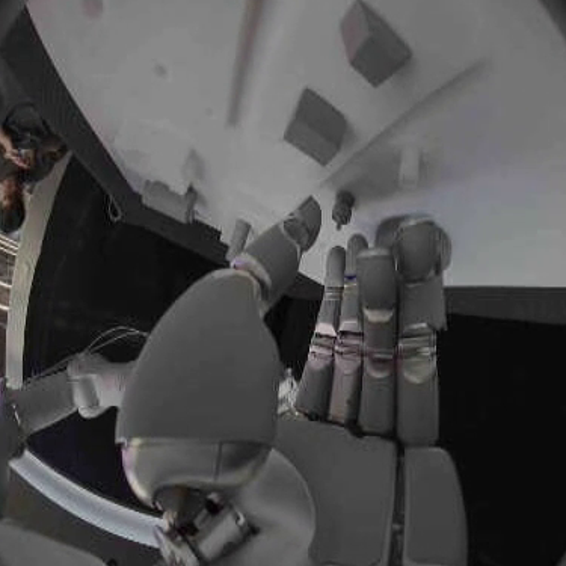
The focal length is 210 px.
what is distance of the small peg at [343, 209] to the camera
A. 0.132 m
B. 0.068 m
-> A
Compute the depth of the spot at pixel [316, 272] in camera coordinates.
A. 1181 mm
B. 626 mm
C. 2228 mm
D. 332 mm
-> D
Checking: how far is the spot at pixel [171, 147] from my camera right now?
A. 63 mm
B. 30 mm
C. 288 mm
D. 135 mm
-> D
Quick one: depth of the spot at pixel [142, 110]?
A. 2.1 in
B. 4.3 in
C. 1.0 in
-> B
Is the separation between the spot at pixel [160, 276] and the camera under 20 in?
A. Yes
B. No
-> B
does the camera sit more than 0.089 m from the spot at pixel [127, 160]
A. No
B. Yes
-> B
